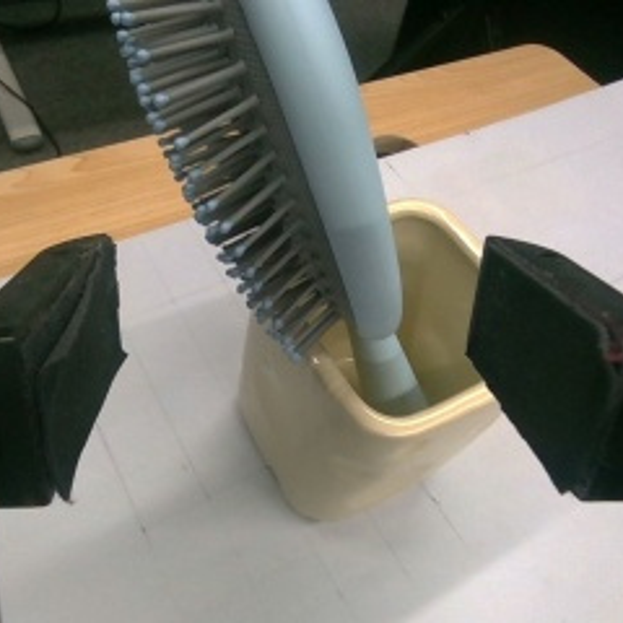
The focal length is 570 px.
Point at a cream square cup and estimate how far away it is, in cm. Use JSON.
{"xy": [349, 455], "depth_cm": 17.5}
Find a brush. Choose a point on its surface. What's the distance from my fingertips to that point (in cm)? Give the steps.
Where the fingertips would meet: at (292, 287), depth ≈ 10.8 cm
Brush: at (242, 73), depth ≈ 11.9 cm
Ahead = object depth - fingertip depth = 11.9 - 10.8 = 1.1 cm
Right of the fingertips ≈ -1.0 cm
Down from the fingertips ≈ -4.6 cm
Straight-line distance = sqrt(ahead^2 + right^2 + down^2) = sqrt(1.1^2 + (-1.0)^2 + (-4.6)^2) = 4.8 cm
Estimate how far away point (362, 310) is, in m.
0.144
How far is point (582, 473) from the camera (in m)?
0.081
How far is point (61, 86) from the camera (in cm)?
145.3
